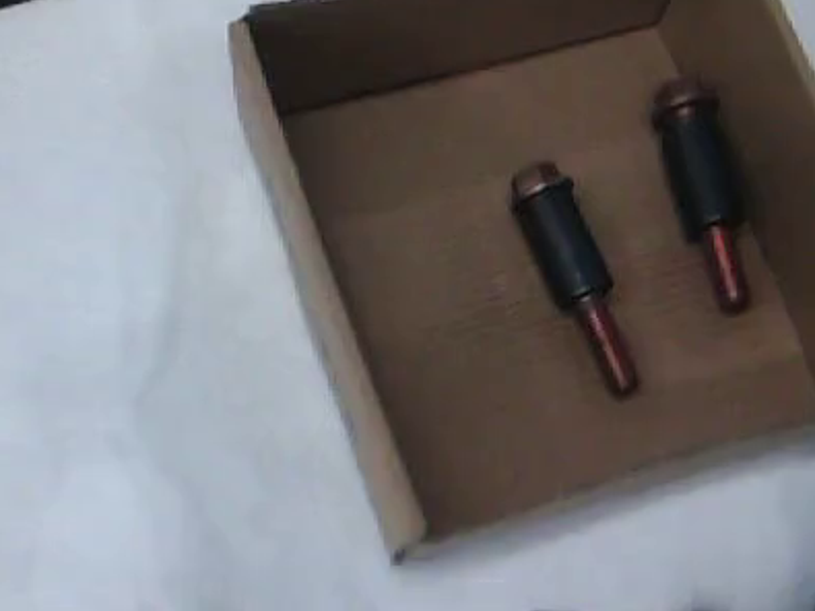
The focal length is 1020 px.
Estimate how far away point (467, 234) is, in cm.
31.9
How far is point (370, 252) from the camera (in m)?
0.314
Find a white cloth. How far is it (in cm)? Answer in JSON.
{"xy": [27, 430], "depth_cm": 29.3}
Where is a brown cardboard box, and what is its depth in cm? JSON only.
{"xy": [399, 104], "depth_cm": 32.6}
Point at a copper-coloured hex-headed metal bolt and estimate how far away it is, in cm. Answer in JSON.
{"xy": [564, 244], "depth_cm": 30.7}
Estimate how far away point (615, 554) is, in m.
0.299
